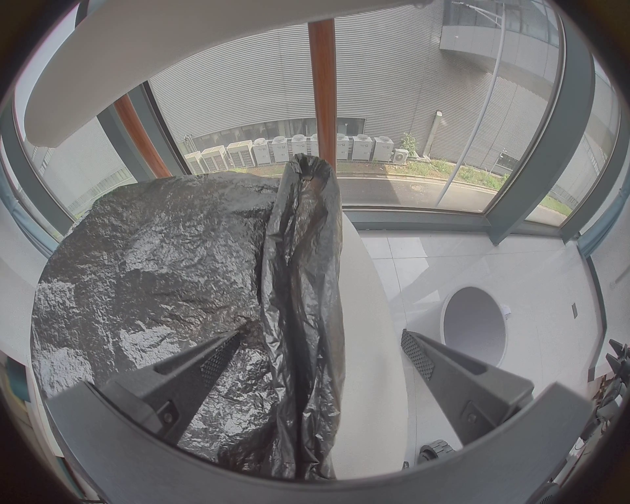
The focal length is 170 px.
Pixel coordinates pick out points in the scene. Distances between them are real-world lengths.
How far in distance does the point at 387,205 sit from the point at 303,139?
1.414ft

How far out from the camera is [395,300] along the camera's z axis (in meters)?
0.546

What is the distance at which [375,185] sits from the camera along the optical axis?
0.586 m

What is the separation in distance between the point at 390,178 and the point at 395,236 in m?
0.244

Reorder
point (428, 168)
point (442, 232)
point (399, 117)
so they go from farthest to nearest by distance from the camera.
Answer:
1. point (442, 232)
2. point (428, 168)
3. point (399, 117)

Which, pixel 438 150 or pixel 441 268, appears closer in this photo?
pixel 438 150

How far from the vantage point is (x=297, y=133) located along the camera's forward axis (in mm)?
439

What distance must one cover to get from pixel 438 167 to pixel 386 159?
214 millimetres

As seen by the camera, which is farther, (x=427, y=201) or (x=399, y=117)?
(x=427, y=201)

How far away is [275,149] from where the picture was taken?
47.8 cm

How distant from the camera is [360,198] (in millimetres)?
647

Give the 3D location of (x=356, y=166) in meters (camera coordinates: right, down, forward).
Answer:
(0.139, -0.286, 0.525)

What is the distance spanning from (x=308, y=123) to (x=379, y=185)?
0.332m

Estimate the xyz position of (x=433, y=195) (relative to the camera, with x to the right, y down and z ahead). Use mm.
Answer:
(500, -238, 611)

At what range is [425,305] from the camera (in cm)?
52.7

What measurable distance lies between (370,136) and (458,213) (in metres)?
0.609

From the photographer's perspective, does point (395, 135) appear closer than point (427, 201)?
Yes

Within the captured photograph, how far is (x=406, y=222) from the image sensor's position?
2.141 feet

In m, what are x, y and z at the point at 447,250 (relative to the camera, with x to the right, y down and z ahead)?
(0.585, -0.009, 0.640)

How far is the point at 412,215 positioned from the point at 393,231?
11.2 centimetres

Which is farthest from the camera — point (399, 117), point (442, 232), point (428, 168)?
point (442, 232)

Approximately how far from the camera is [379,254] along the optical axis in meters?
0.641

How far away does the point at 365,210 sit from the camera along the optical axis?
68.5 centimetres
